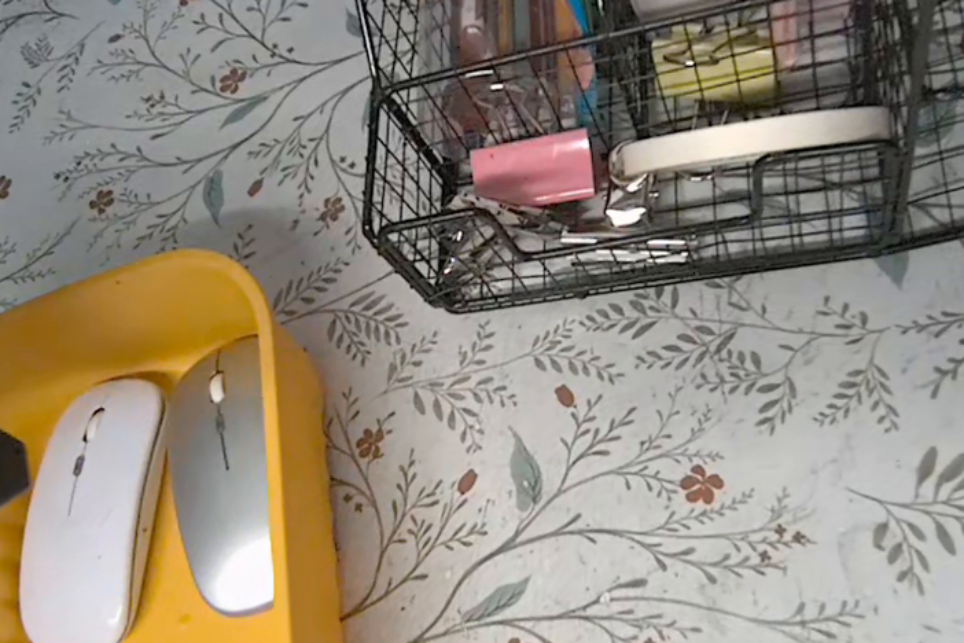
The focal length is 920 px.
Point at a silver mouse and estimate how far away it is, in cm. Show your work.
Pixel: (221, 474)
Edges: (208, 356), (229, 614)
Apparent span = √((229 − 208)² + (614 − 356)²) = 259 px
Actual span ≈ 10.1 cm
Distance from the camera = focal length × actual span / apparent span = 920 × 10.1 / 259 = 35.9 cm
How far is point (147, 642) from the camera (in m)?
0.38
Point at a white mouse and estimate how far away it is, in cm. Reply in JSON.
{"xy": [103, 452], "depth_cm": 38.4}
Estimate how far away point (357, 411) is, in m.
0.40
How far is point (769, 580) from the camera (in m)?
0.33
